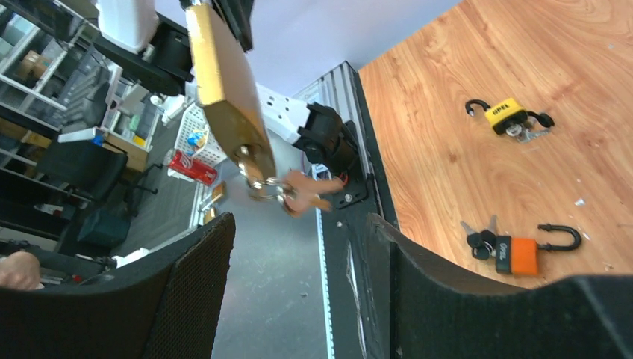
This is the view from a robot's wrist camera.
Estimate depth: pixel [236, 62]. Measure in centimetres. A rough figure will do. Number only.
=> 13
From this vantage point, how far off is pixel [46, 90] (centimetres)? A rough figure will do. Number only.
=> 364
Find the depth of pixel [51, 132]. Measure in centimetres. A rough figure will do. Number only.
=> 379
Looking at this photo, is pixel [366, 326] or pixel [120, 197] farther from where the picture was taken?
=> pixel [120, 197]
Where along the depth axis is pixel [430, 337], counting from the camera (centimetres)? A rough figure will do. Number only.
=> 7
